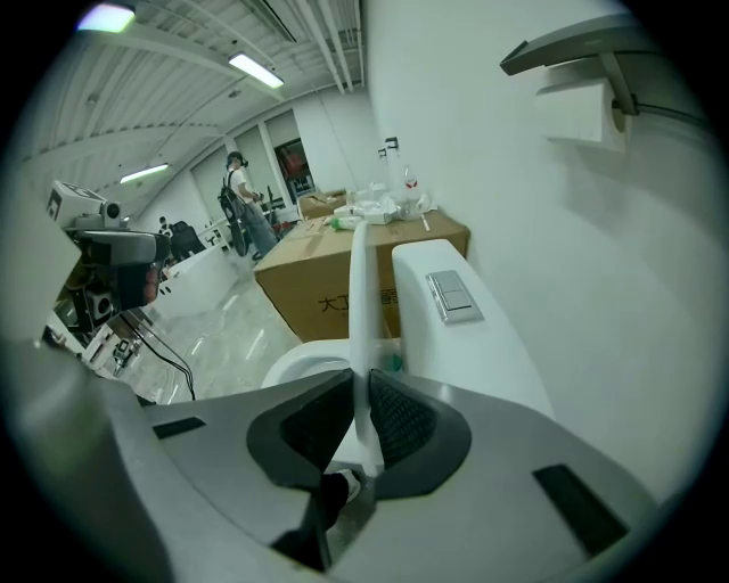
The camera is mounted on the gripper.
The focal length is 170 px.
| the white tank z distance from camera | 0.14 m |
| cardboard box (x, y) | <306, 289> |
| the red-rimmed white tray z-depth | no red-rimmed white tray visible |
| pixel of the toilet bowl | <300, 362> |
